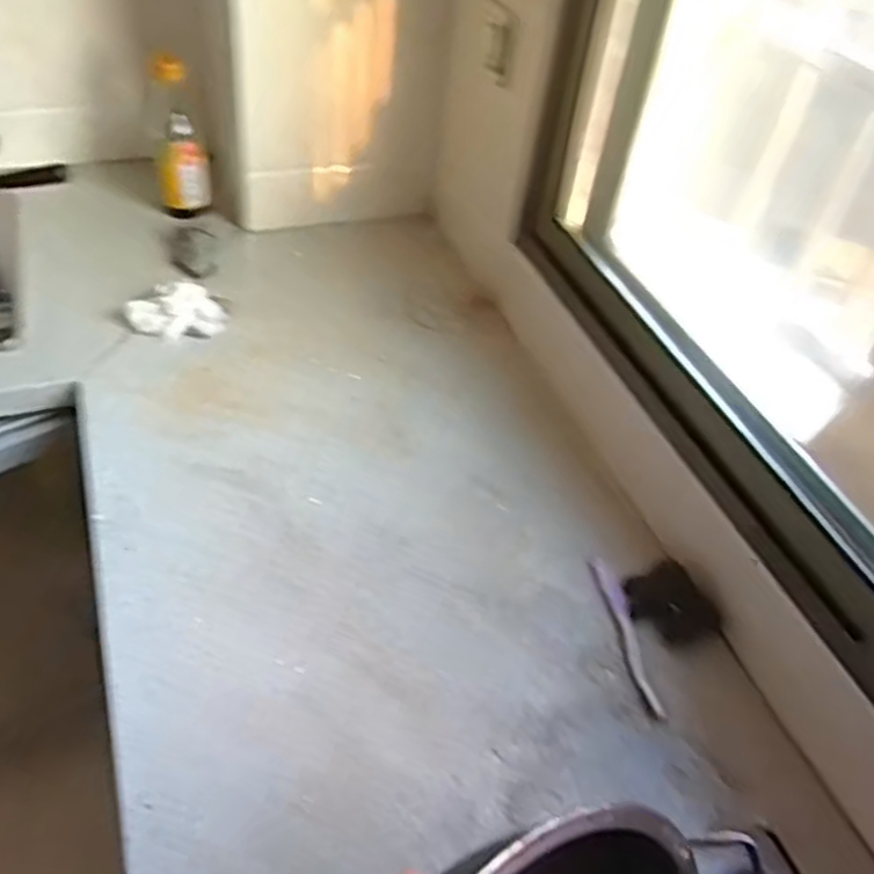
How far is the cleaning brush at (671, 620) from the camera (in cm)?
81.5
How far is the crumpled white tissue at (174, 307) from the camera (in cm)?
110.1
